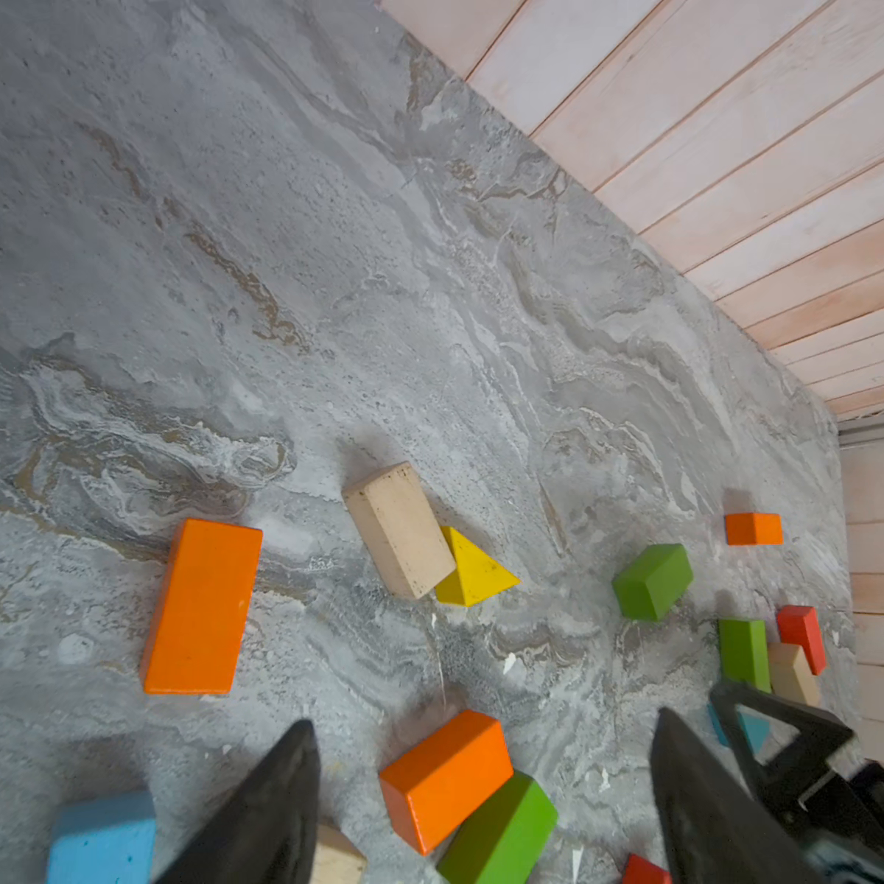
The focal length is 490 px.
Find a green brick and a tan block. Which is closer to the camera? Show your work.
Green brick: at (657, 578), depth ≈ 35.7 cm
Tan block: at (387, 504), depth ≈ 23.8 cm
Depths: 23.8 < 35.7
Closer: tan block
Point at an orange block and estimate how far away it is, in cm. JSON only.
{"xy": [200, 615], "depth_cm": 18.6}
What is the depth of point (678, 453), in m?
0.455
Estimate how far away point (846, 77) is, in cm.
33.6
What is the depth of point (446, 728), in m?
0.264
